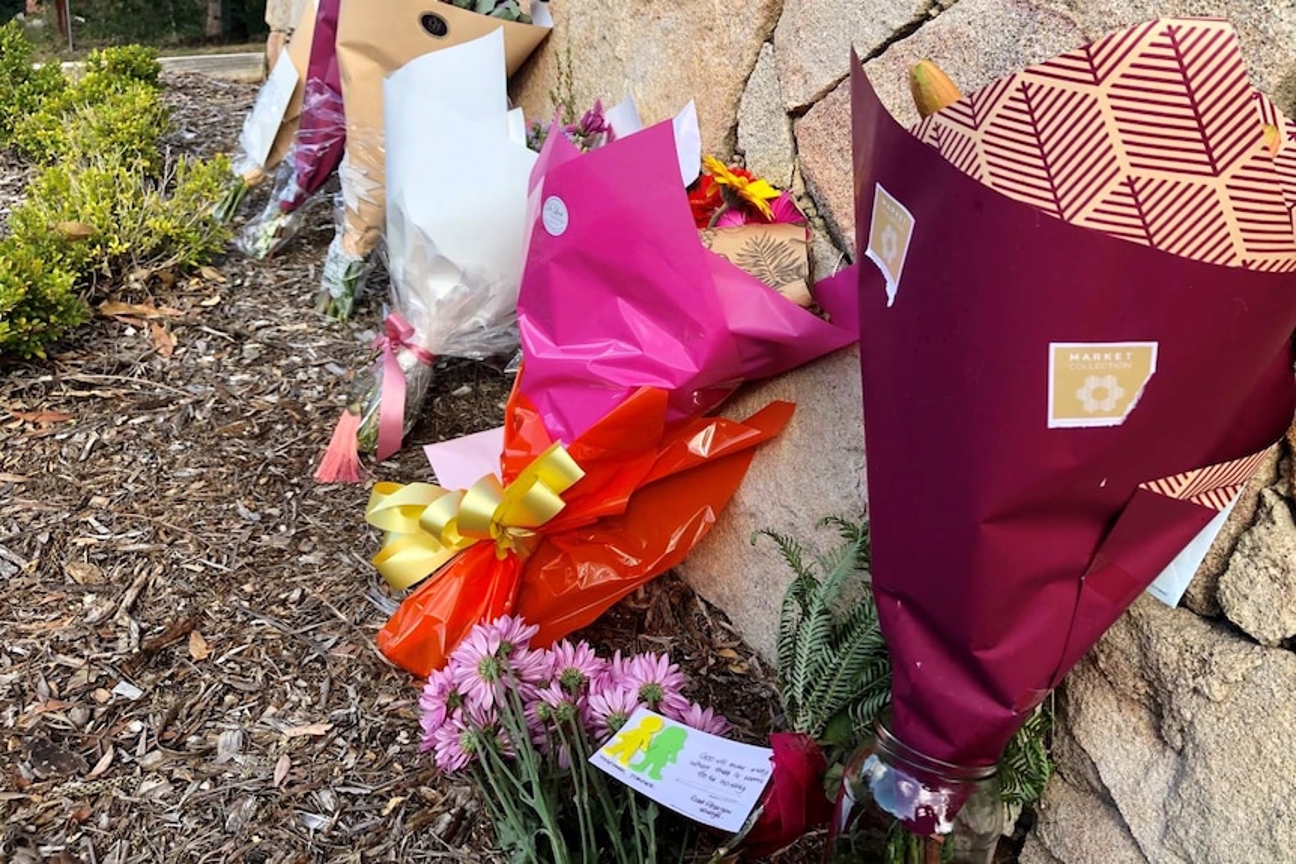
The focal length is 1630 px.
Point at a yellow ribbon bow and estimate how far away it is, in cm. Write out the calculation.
Pixel: (465, 516)
Edges: (375, 556), (584, 475)
Span in the image = sqrt((584 - 375)**2 + (556 - 475)**2) = 224 px
Actual span ~ 17.3 cm
Depth = focal length * actual span / span in the image = 1630 * 17.3 / 224 = 125.9 cm
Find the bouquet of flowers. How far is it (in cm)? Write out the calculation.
Pixel: (597, 410)
Edges: (426, 672), (696, 158)
Span in the image = sqrt((696 - 426)**2 + (672 - 158)**2) = 581 px
Actual span ~ 44.1 cm
Depth = focal length * actual span / span in the image = 1630 * 44.1 / 581 = 123.7 cm
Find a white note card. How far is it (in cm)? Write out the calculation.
Pixel: (687, 770)
Edges: (605, 744), (761, 792)
Span in the image = sqrt((761 - 605)**2 + (792 - 744)**2) = 163 px
Actual span ~ 10.6 cm
Depth = focal length * actual span / span in the image = 1630 * 10.6 / 163 = 106.0 cm
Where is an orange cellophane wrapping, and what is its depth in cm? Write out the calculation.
Pixel: (591, 529)
Edges: (390, 658), (790, 403)
Span in the image = sqrt((790 - 390)**2 + (658 - 403)**2) = 474 px
Actual span ~ 37.1 cm
Depth = focal length * actual span / span in the image = 1630 * 37.1 / 474 = 127.6 cm
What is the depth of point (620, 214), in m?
1.158
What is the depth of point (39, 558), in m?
1.364
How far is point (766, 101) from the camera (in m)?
1.327
